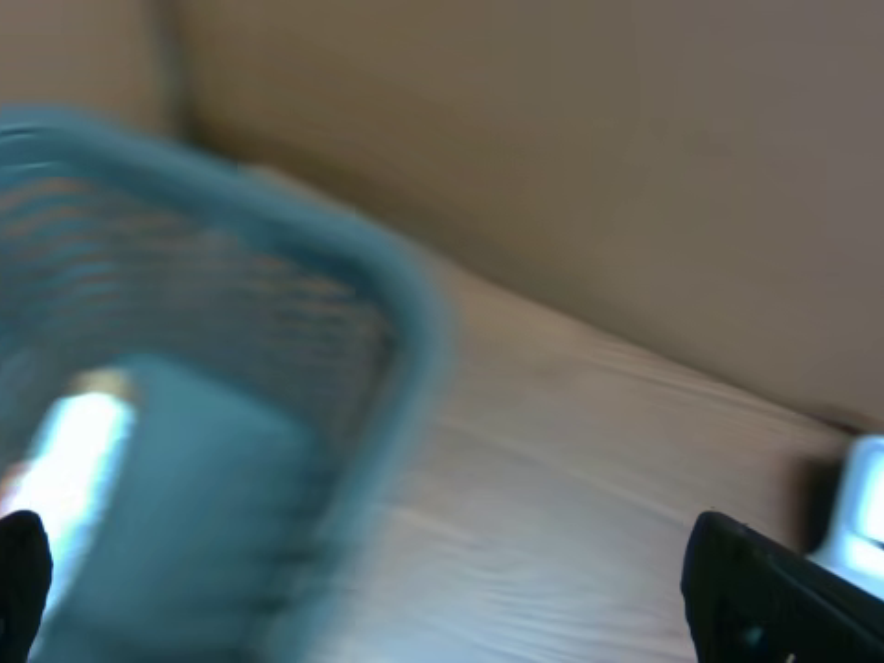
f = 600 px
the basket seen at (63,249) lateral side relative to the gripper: left
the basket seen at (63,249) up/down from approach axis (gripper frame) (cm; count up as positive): -6.0
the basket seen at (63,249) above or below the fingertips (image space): above
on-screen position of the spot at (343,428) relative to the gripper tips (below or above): above
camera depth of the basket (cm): 42.4
